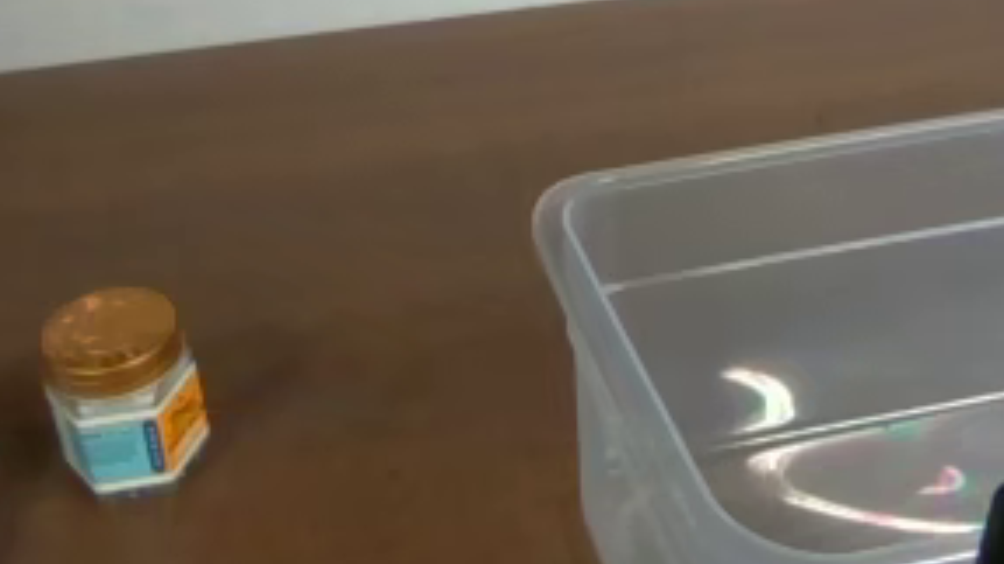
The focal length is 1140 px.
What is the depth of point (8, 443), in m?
0.36
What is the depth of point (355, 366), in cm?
38.1
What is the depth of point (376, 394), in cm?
36.8
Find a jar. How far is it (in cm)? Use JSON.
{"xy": [124, 390], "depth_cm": 31.8}
